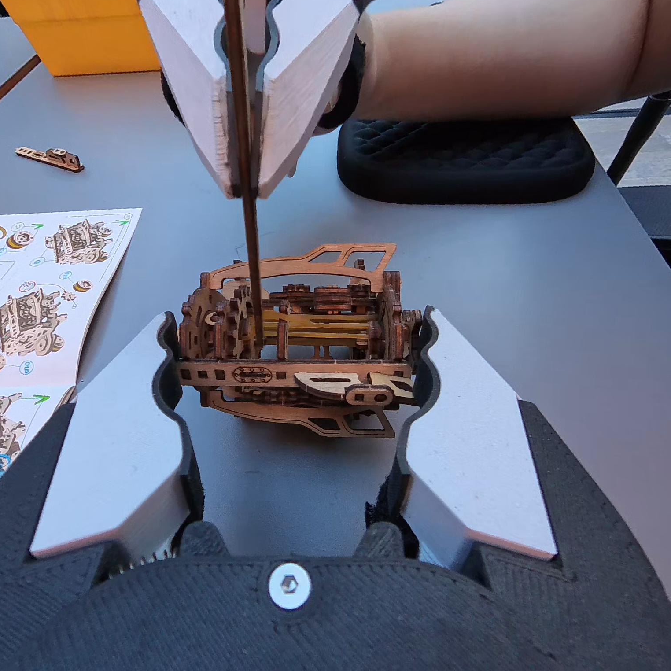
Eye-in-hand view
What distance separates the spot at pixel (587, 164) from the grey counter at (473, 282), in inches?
5 in
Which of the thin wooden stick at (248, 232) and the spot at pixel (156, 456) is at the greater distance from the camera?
The thin wooden stick at (248, 232)
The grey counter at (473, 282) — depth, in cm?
23 cm
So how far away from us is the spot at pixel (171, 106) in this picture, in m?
0.13 m
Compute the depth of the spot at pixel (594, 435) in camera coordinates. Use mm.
177 mm
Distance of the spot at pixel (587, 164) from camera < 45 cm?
Yes
